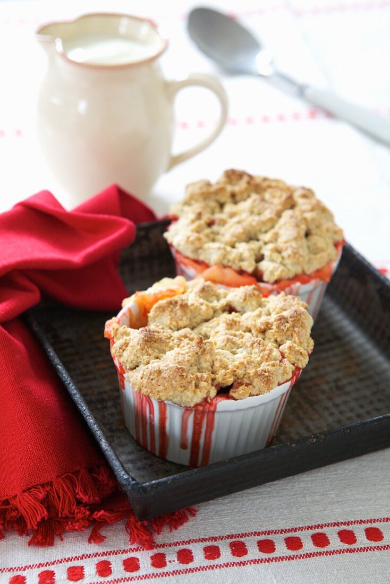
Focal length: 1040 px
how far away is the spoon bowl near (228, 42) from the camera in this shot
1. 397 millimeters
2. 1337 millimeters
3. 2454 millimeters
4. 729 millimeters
4

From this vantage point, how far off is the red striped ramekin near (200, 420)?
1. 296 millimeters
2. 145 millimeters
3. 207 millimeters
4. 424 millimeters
4

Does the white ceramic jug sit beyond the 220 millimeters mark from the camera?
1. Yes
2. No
1

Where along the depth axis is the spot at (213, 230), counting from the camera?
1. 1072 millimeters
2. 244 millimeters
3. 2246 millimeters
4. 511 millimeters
4

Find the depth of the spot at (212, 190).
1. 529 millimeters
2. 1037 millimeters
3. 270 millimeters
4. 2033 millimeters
1

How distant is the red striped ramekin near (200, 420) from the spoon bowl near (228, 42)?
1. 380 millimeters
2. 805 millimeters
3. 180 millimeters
1

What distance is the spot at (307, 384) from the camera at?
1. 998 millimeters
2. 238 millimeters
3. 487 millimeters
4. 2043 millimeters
3

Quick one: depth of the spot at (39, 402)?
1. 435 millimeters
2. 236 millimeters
1

